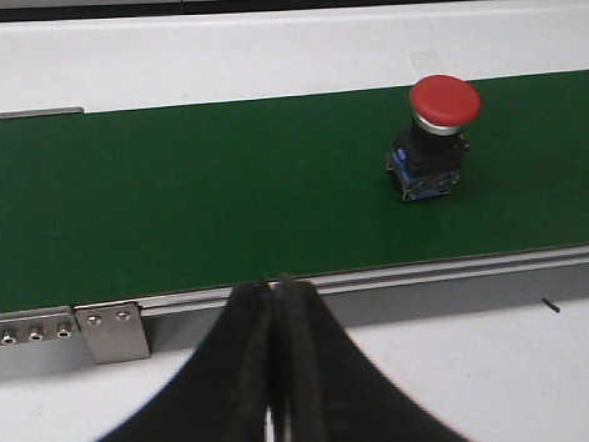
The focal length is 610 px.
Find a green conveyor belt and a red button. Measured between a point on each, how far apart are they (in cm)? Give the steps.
Green conveyor belt: pixel (80, 209), depth ~ 36.9 cm
Red button: pixel (447, 100), depth ~ 32.7 cm
Difference across the image ~ 21.7 cm
Depth difference = 36.9 - 32.7 = 4.2 cm
Total distance = sqrt(difference across the image**2 + depth difference**2) = sqrt(21.7**2 + 4.2**2) = 22.1 cm
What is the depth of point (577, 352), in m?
0.394
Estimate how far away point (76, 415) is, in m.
0.359
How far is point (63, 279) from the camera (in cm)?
33.7
